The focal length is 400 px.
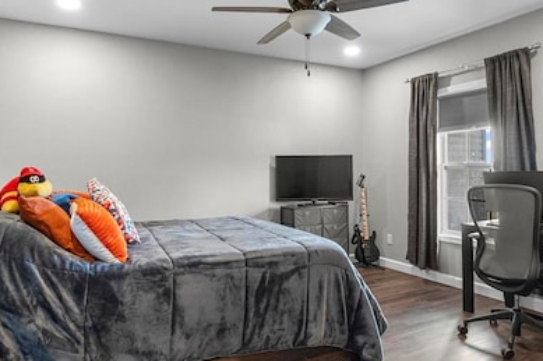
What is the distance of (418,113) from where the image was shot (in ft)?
15.2

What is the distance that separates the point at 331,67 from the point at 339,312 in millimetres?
3905

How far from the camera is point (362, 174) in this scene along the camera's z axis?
5.62 m

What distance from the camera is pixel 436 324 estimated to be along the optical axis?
3294mm

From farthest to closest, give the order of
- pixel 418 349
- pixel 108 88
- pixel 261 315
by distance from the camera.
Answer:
pixel 108 88 → pixel 418 349 → pixel 261 315

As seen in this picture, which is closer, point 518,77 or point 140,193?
point 518,77

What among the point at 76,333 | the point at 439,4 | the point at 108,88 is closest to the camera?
the point at 76,333

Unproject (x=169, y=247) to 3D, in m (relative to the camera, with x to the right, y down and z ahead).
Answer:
(-0.58, 0.38, 2.29)

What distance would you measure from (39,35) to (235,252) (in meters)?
3.15

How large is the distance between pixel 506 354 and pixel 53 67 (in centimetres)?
445

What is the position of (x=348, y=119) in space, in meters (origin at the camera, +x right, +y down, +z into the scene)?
(1.06, -0.85, 5.53)

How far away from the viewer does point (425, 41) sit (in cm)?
440

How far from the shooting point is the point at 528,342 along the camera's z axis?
293cm

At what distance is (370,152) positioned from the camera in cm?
552

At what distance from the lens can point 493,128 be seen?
3798 millimetres

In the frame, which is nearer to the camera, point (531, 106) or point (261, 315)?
point (261, 315)

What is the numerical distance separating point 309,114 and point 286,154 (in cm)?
62

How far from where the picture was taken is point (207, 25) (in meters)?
3.88

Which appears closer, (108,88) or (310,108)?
(108,88)

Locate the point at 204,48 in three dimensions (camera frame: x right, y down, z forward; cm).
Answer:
(-77, -152, 457)

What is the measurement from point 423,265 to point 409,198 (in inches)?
30.8

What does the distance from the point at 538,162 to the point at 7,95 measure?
191 inches

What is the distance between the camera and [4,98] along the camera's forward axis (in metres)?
3.67
